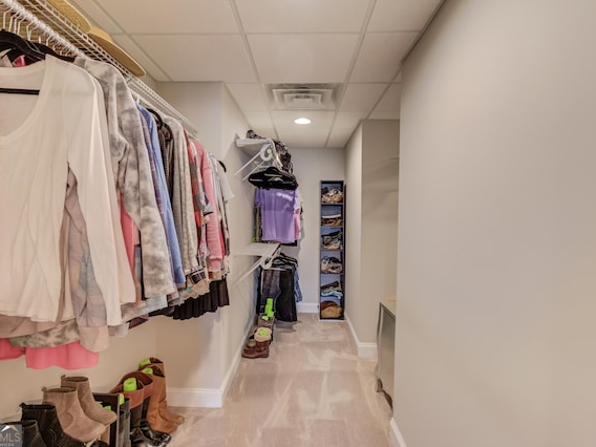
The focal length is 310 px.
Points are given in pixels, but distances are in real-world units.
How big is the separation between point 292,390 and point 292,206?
5.84 ft

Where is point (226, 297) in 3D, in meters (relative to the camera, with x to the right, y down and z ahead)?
(-0.48, 0.49, 2.08)

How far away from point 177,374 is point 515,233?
89.3 inches

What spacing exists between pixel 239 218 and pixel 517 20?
7.61 feet

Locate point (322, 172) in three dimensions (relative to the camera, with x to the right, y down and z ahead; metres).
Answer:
(0.34, -0.71, 4.39)

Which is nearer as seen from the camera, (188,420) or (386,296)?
(188,420)

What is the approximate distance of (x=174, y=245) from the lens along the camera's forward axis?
3.67 feet

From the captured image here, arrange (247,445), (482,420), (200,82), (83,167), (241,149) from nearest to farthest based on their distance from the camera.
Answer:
(83,167) → (482,420) → (247,445) → (200,82) → (241,149)

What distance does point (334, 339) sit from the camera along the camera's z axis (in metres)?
3.53

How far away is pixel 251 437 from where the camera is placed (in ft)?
6.37

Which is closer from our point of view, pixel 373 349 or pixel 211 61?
pixel 211 61

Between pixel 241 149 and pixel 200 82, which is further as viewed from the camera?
pixel 241 149

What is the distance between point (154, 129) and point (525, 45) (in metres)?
1.21

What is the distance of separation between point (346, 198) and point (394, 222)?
1.16 m

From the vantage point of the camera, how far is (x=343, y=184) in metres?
4.35

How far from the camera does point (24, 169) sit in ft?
2.84

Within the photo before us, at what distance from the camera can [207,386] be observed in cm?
223

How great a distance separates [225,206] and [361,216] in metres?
1.54

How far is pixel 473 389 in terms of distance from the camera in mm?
1081

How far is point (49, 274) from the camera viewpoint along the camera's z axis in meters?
0.85

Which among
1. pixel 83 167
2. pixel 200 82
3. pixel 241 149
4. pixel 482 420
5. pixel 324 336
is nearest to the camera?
pixel 83 167

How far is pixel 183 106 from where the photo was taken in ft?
7.27

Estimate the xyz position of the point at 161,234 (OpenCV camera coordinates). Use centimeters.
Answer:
(-45, 4, 101)
